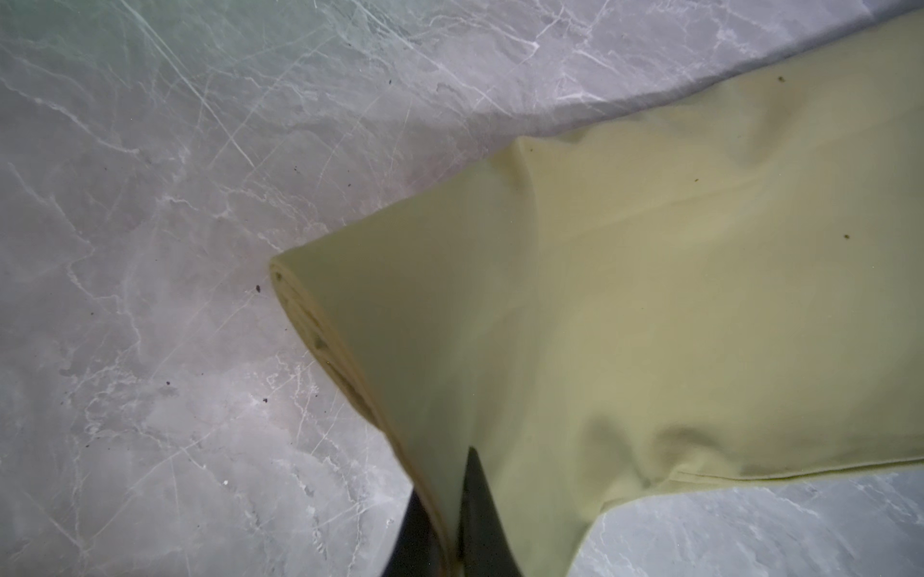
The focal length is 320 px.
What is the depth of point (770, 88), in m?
0.168
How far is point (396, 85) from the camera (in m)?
0.178
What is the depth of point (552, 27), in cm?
17.4
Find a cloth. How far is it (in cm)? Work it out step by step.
Position in the image: (636, 311)
Opposite edges: (591, 126), (707, 488)
Span in the image = sqrt((707 - 591)^2 + (488 - 126)^2) = 380 px
Actual span: about 21.3 cm
Distance from the camera = focal length * actual span / span in the image = 320 * 21.3 / 380 = 17.9 cm
